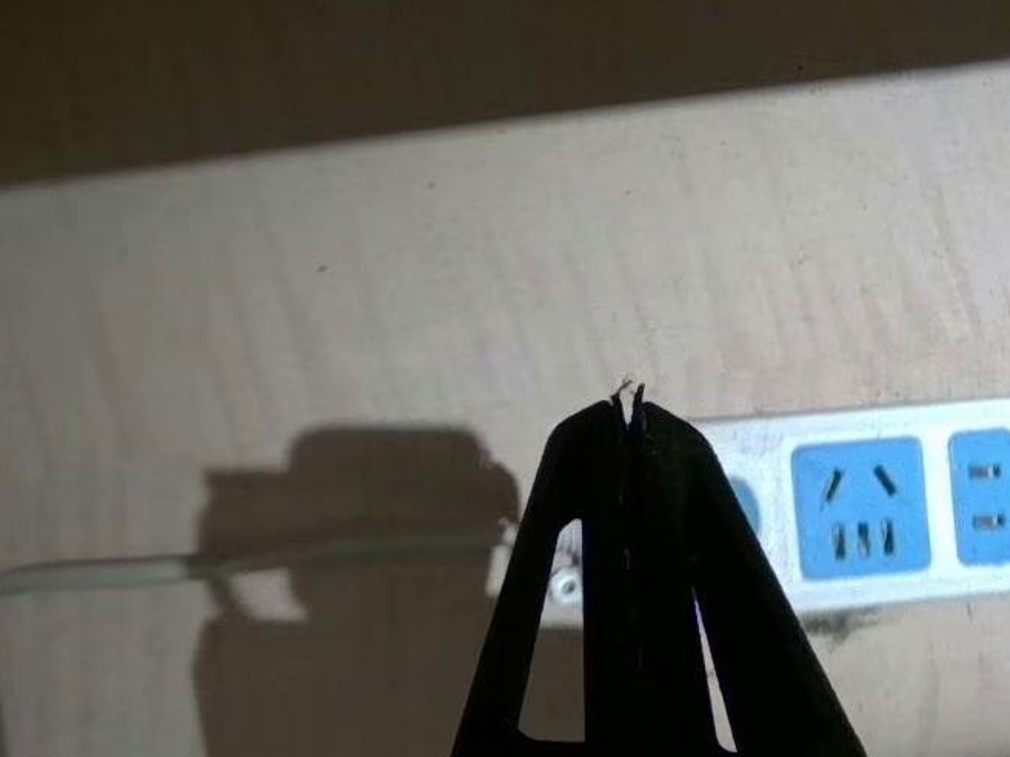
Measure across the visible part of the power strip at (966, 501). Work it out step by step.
Real size ≈ 5.7 cm
Edge pixels: (959, 404), (974, 594)
Size in the image = √((974 - 959)² + (594 - 404)²) = 191 px
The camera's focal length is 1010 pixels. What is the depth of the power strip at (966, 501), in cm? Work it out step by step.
Depth = focal length × real size / size in the image = 1010 × 5.7 / 191 = 30.1 cm
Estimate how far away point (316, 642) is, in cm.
28.8
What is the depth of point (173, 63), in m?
0.291
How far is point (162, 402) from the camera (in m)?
0.286
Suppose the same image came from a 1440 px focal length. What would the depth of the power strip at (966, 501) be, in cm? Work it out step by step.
Depth = focal length × real size / size in the image = 1440 × 5.7 / 191 = 43.0 cm
